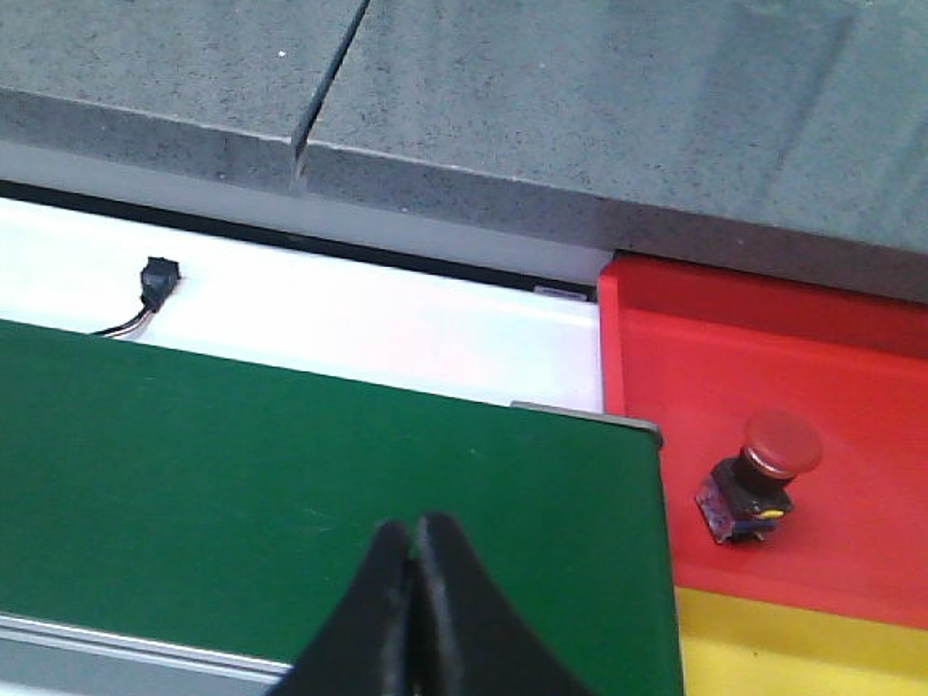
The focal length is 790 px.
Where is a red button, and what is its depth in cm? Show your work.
Pixel: (784, 442)
Edges: (745, 443), (821, 443)
Apparent size = 821 - 745 = 76 px
Physical size ~ 3.7 cm
Distance from the camera = focal length * physical size / apparent size = 790 * 3.7 / 76 = 38.5 cm
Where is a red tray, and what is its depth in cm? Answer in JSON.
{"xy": [708, 346], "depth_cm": 55.5}
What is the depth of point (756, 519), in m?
0.421
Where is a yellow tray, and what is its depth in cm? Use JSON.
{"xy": [761, 659], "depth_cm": 39.7}
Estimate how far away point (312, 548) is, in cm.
33.7
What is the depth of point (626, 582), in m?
0.343
